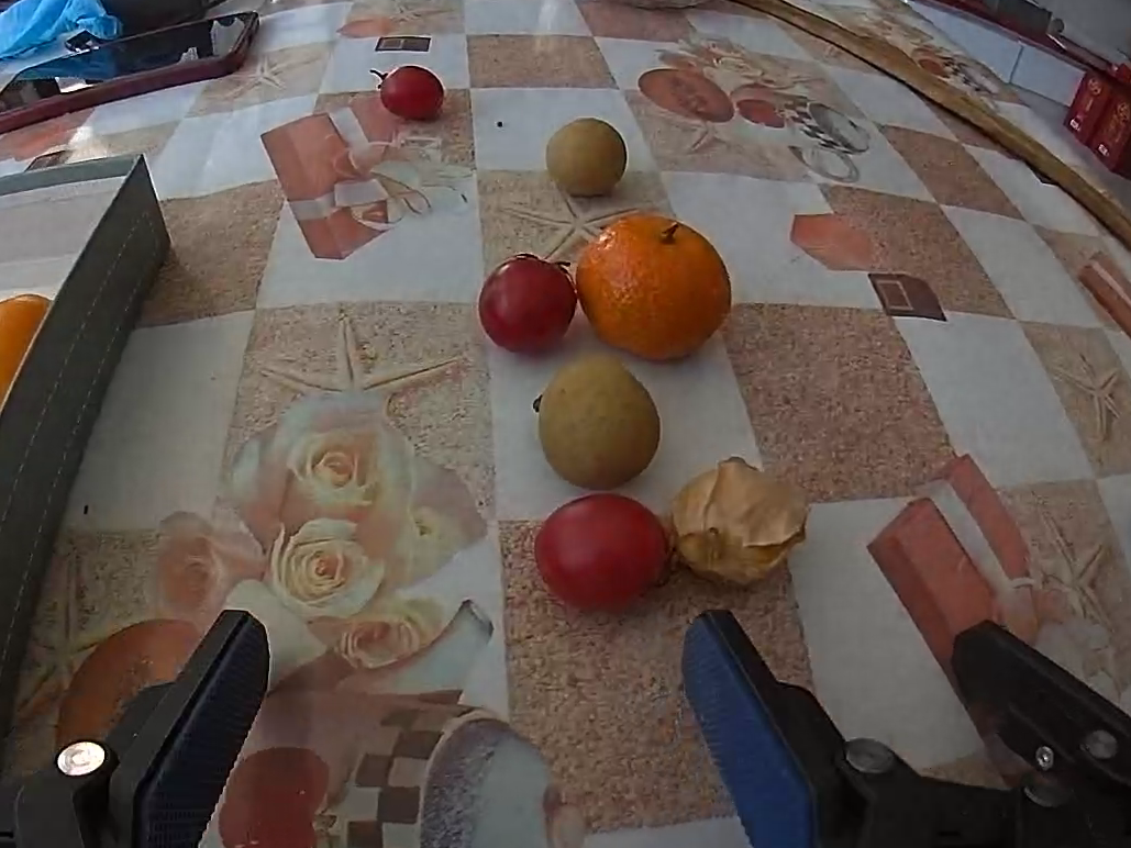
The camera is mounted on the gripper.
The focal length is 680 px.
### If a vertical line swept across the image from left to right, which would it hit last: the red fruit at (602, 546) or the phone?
the red fruit

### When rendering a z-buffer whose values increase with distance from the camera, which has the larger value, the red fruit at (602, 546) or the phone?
the phone

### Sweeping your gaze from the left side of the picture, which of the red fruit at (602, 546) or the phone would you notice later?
the red fruit

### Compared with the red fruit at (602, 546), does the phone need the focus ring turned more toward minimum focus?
no

